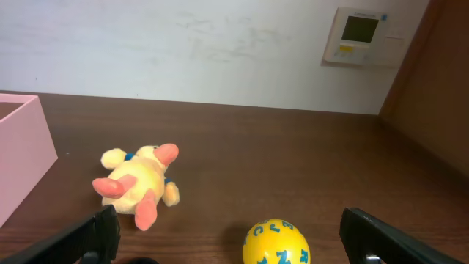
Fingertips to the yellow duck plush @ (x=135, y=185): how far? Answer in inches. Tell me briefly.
8.0 in, roughly.

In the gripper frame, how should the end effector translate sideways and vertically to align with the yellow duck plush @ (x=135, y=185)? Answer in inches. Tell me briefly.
You'd move 4.3 in to the left and 3.7 in down.

